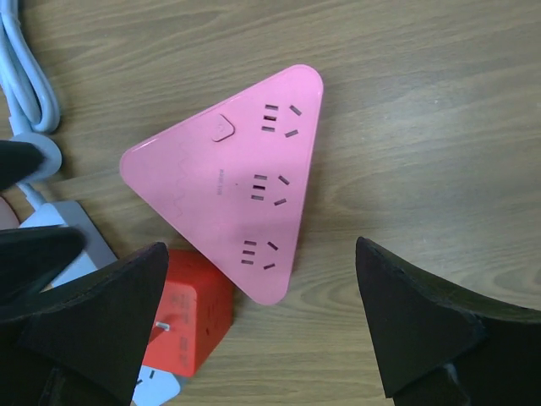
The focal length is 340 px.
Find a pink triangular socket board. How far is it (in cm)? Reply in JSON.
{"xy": [224, 173], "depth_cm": 20.2}
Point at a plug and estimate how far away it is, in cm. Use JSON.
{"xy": [59, 213], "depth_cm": 24.2}
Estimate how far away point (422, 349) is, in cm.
8.3
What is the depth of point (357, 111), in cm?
22.1
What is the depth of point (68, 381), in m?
0.079
